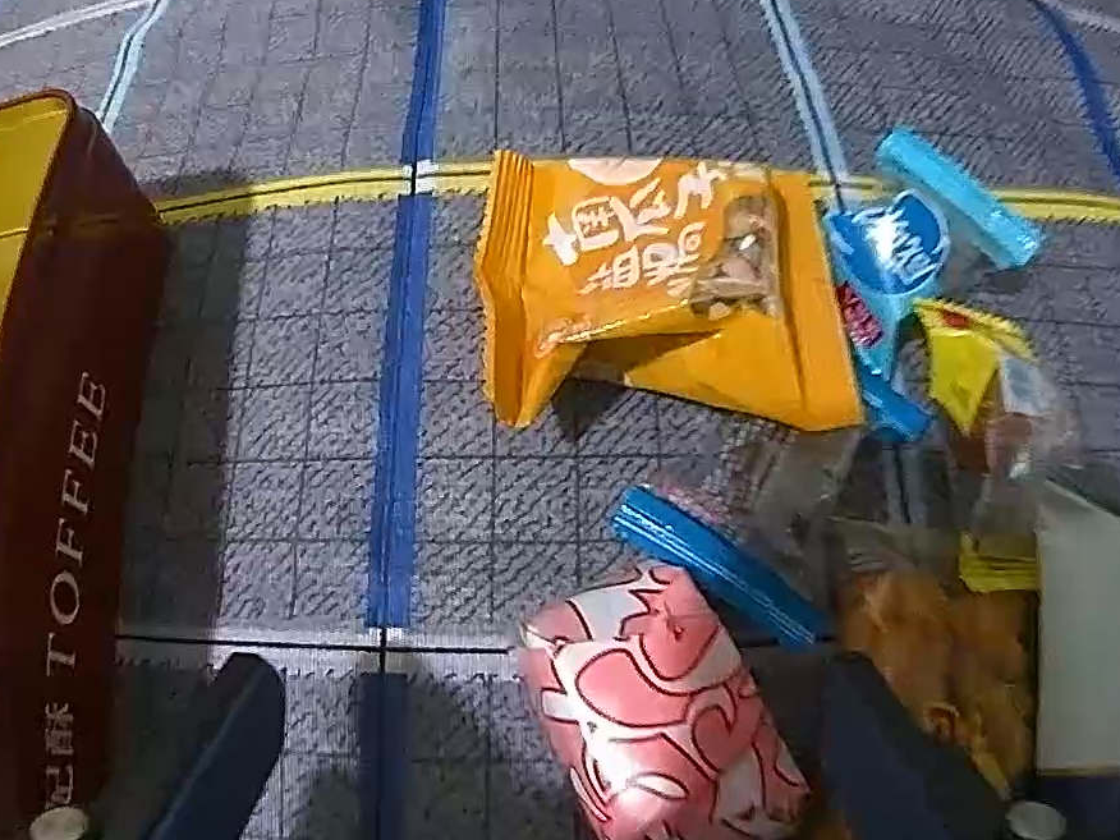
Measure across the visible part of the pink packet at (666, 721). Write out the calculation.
Real size ≈ 3.2 cm
Endpoints: (566, 769), (753, 680)
Size in pixels = √((753 − 566)² + (769 − 680)²) = 207 px
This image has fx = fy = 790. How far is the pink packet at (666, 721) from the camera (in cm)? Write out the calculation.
Distance from the camera = focal length × real size ÷ size in pixels = 790 × 3.2 ÷ 207 = 12.2 cm
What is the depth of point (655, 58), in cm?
19.6
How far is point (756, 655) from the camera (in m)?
0.14
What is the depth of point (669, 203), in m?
0.14
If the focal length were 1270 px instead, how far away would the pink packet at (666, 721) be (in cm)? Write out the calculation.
Distance from the camera = focal length × real size ÷ size in pixels = 1270 × 3.2 ÷ 207 = 19.6 cm
